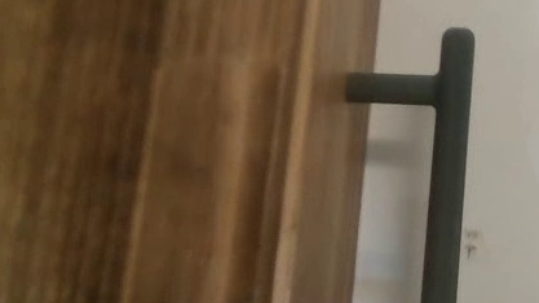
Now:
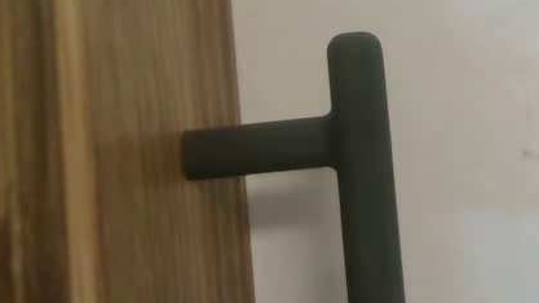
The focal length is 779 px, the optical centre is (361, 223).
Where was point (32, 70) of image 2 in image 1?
[298, 5]
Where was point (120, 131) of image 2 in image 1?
[326, 52]
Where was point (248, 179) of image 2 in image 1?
[371, 130]
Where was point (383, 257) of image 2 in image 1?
[455, 161]
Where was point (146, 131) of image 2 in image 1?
[335, 60]
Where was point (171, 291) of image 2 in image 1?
[330, 154]
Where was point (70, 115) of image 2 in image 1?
[310, 31]
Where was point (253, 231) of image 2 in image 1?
[368, 164]
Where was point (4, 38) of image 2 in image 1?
out of view
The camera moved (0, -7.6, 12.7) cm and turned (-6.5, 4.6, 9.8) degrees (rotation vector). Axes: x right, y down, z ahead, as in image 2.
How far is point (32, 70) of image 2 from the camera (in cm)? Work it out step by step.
In image 1: (298, 5)
Lens distortion: small
Without the rotation = (298, 5) rotated by (6.5, -4.6, -9.8) degrees = (185, -76)
Shift in x = 185 − 32 = 153 px
Pixels from centre = 185 − 361 = -176 px
Depth = (focal length × move right − pixels from centre × move ahead) / shift = (779 × 0 − (-176) × 12.7) / 153 = (0 − (-2235.2)) / 153 = 2235.2 / 153 = 14.6 cm
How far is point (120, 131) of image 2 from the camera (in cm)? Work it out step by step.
In image 1: (326, 52)
Lens distortion: small
Without the rotation = (326, 52) rotated by (6.5, -4.6, -9.8) degrees = (223, -31)
Shift in y = -31 − 131 = -162 px
Pixels from centre = -31 − 223 = -254 px
Depth = (focal length × move down − pixels from centre × move ahead) / shift = (779 × (-7.6) − (-254) × 12.7) / (-162) = (-5920.4 − (-3225.8)) / (-162) = -2694.6 / (-162) = 16.6 cm
